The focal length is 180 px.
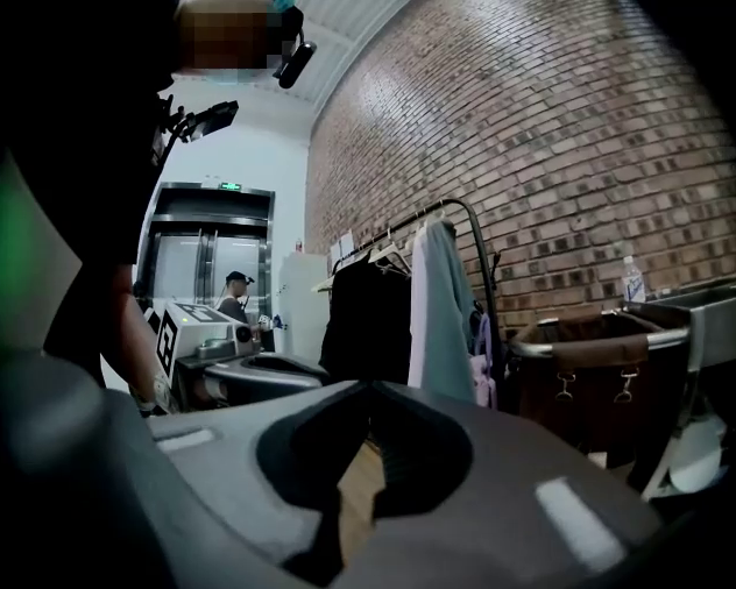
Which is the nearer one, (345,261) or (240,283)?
(345,261)

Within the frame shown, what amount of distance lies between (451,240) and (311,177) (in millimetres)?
2975

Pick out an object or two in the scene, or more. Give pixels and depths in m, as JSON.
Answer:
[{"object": "clothes rack", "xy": [485, 268], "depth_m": 0.468}]

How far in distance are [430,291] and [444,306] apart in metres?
0.046

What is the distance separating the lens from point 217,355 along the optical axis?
0.132 m

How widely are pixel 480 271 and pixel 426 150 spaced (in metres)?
0.791

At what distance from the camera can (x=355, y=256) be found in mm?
1156

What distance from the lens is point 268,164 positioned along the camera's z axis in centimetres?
247.6

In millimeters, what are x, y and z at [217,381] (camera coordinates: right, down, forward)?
(-120, 69, 107)

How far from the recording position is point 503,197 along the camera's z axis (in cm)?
56.5

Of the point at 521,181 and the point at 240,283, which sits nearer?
the point at 521,181

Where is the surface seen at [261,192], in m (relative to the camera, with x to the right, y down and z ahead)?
(-1.726, -1.645, 2.381)

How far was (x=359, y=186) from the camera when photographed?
143.1cm

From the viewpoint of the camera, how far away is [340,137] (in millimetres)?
1783

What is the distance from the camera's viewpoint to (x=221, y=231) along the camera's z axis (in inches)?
86.30

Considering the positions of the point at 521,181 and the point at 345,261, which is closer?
the point at 521,181

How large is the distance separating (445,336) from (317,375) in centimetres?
29.6

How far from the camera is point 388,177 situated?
1.130 m
